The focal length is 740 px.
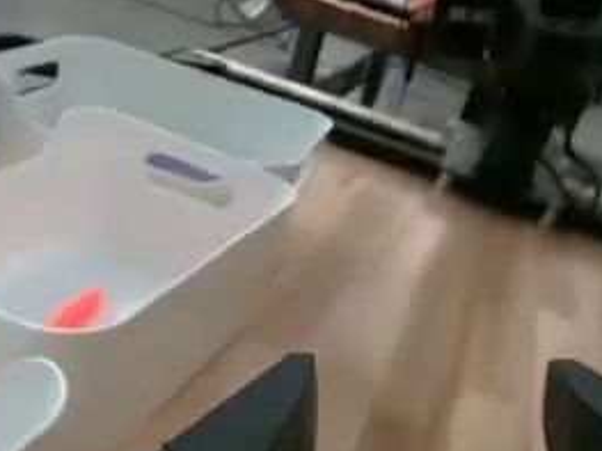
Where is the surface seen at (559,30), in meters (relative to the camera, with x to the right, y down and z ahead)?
(0.183, -0.137, 0.513)

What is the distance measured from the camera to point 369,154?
2.446 ft

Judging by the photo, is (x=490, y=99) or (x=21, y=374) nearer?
(x=21, y=374)

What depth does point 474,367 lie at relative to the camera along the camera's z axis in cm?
42.8

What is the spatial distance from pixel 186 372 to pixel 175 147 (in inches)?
5.06

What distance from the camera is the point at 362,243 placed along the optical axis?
0.545 metres

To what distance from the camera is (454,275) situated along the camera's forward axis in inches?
21.05

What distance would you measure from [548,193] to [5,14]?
11.345 feet

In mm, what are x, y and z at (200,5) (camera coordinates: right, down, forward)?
(-540, -1209, 4241)

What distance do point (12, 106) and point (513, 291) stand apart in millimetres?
357

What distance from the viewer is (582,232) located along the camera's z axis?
0.690 meters

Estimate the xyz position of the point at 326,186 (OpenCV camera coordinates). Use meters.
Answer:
(0.023, -0.033, 0.636)

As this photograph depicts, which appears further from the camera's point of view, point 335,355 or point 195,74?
point 195,74

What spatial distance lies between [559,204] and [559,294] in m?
0.176

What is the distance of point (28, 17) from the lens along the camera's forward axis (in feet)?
12.036

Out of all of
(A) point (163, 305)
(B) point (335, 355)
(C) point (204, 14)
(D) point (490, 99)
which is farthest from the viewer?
(C) point (204, 14)

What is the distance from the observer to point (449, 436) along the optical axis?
363mm

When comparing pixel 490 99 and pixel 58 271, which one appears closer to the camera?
pixel 58 271

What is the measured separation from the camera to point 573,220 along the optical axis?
28.01 inches

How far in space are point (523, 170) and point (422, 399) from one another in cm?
37.0

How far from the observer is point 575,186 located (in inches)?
28.15

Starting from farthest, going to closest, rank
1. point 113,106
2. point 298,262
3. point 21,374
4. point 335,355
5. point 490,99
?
1. point 490,99
2. point 113,106
3. point 298,262
4. point 335,355
5. point 21,374

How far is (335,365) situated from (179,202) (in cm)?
12.3
